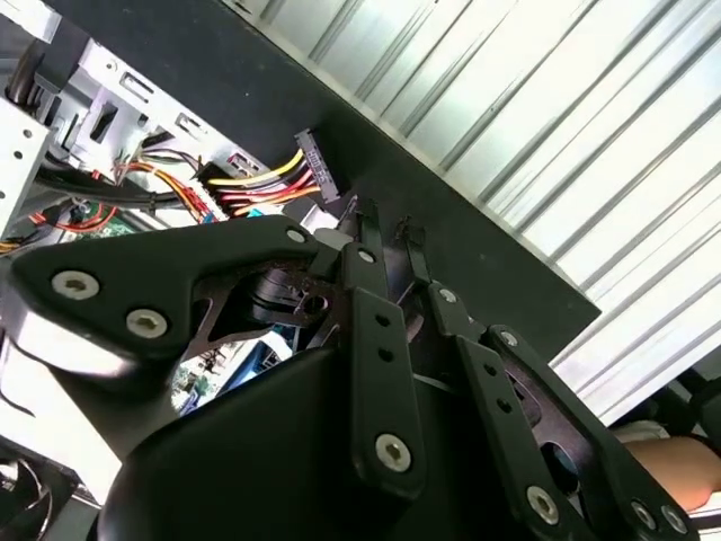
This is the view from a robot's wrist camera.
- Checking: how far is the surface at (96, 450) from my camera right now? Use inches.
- 2.5 in
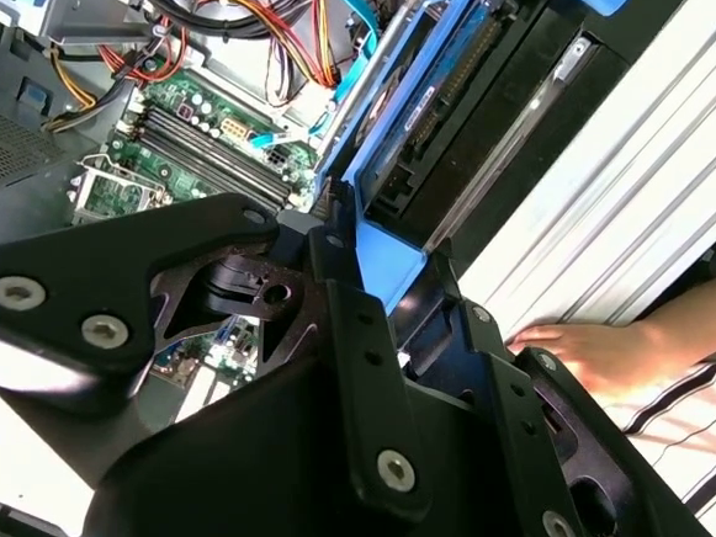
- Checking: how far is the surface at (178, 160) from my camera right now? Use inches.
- 16.0 in
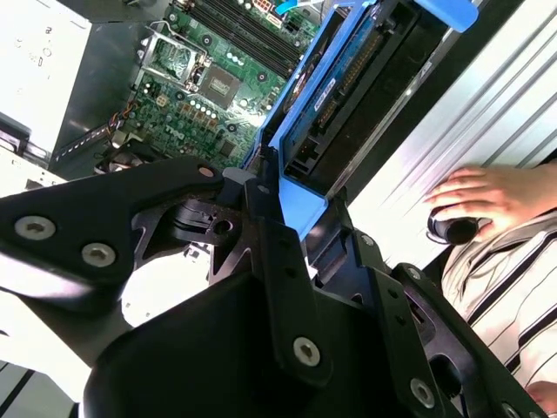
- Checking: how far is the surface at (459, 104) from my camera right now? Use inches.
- 17.2 in
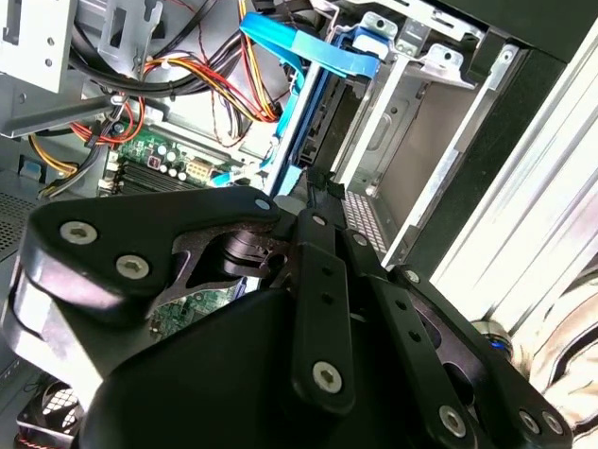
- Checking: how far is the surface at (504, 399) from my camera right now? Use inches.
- 3.4 in
